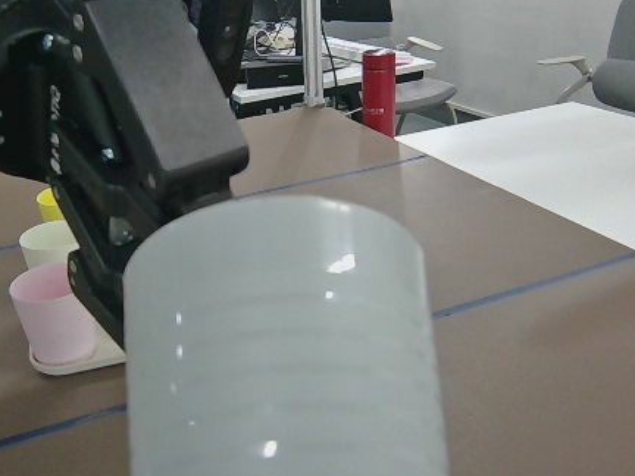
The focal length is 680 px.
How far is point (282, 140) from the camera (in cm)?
126.7
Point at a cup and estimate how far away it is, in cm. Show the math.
Pixel: (58, 323)
Edges: (36, 266), (72, 362)
Apparent span = sqrt((72 - 36)^2 + (362 - 266)^2) = 103 px
True span: about 10.1 cm
Depth = focal length * true span / apparent span = 680 * 10.1 / 103 = 66.7 cm
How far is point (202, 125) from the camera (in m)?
0.215
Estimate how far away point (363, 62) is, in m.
1.337
